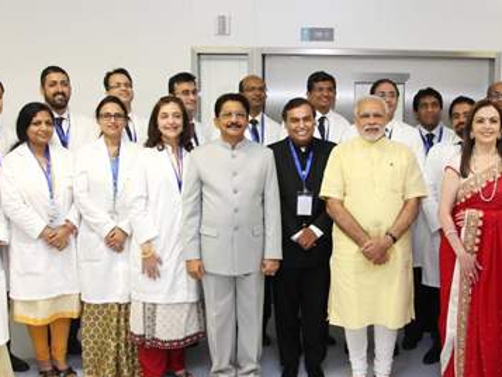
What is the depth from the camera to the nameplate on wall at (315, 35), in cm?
537.9
